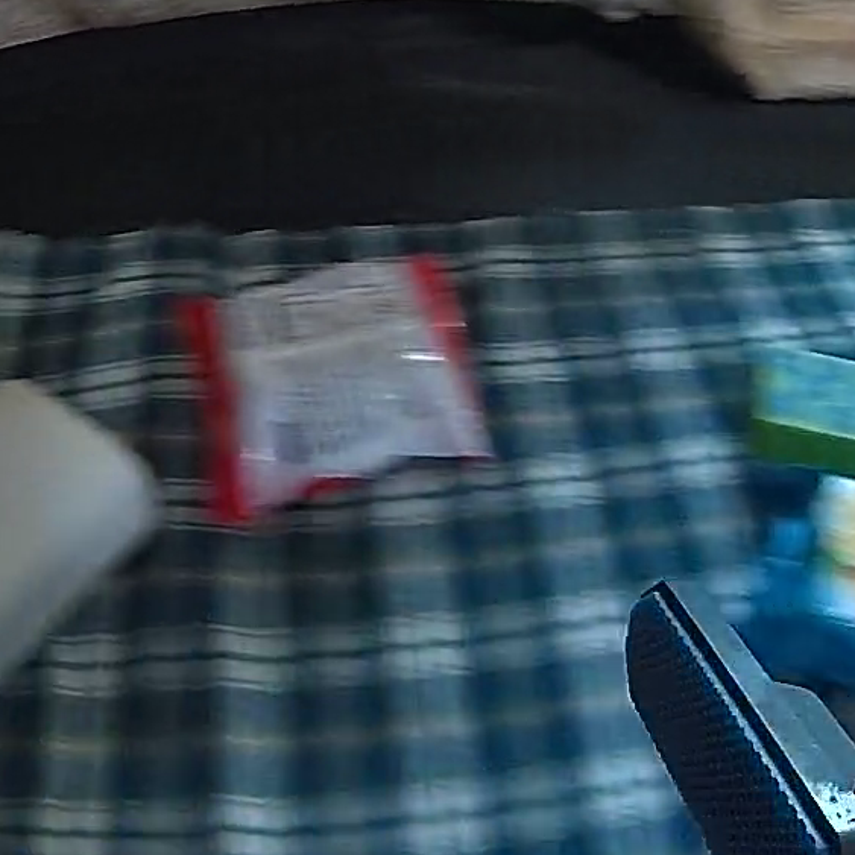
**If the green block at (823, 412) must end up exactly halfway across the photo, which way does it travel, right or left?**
Left

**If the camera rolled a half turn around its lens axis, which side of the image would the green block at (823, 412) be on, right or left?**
Left

